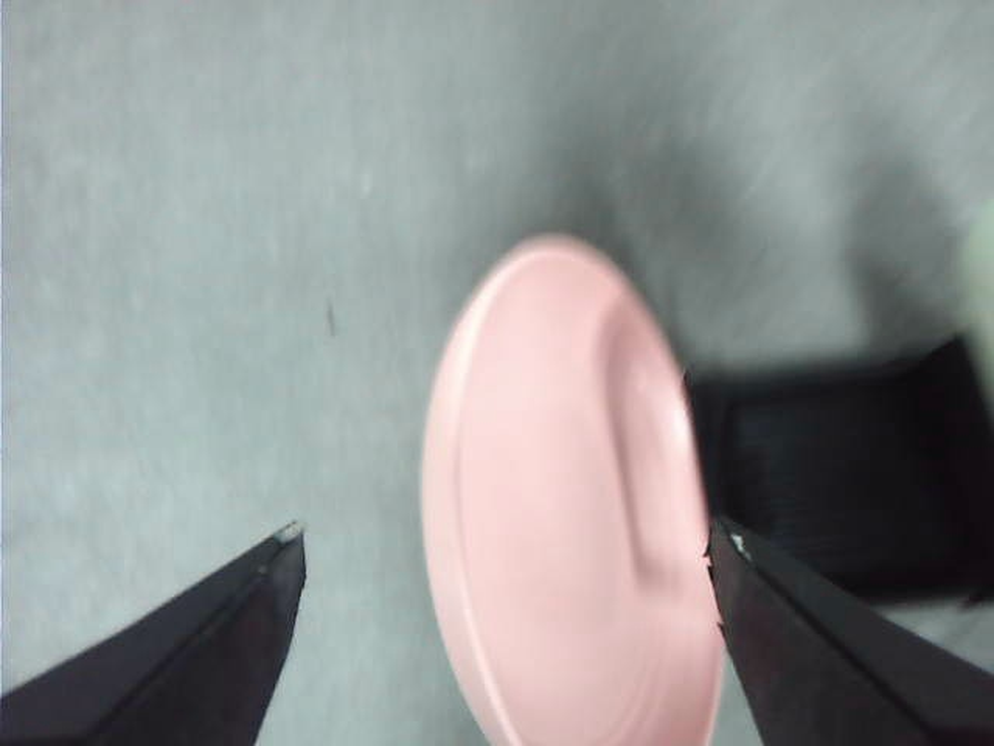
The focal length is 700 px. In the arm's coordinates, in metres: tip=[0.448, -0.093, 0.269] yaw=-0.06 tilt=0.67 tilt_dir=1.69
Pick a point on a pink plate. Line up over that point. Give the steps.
Pink plate: pixel (567, 498)
Spot straight below the gripper: (567, 566)
Offset right in the image: about 0.000 m
Offset up in the image: about 0.025 m
Image right, in the arm's axes = (cos(yaw), sin(yaw)) = (cos(-0.06), sin(-0.06)) = (0.998, -0.060)
Image up, in the arm's axes = (-sin(yaw), cos(yaw)) = (0.060, 0.998)
Move = offset right * image right + offset up * image up = 0.000 * (0.998, -0.060) + 0.025 * (0.060, 0.998) = (0.002, 0.025) m
Goal = tip + move = (0.448, -0.093) + (0.002, 0.025) = (0.450, -0.068) m
Distance to move = sqrt(0.002^2 + 0.025^2) = 0.025 m
Lined up before the move (within 0.02 m)? 0.025 >= 0.02, so no
